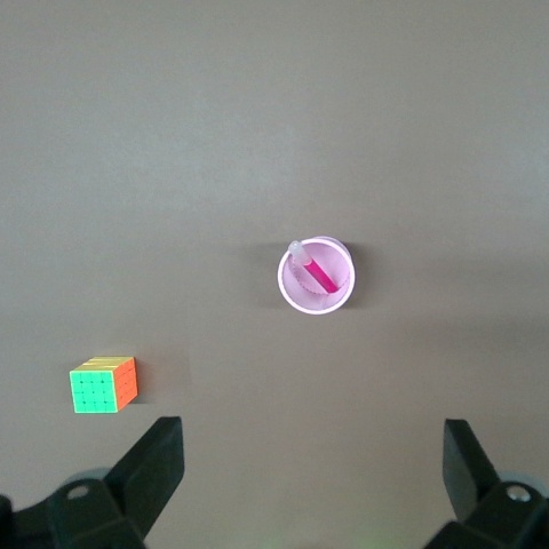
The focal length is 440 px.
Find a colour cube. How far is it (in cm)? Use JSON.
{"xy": [103, 383], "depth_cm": 59.5}
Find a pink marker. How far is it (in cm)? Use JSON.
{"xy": [301, 256], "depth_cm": 51.8}
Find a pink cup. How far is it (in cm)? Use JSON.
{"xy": [301, 291], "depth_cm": 59.6}
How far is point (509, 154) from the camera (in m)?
0.587
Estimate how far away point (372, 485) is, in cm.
66.4
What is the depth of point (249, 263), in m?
0.621
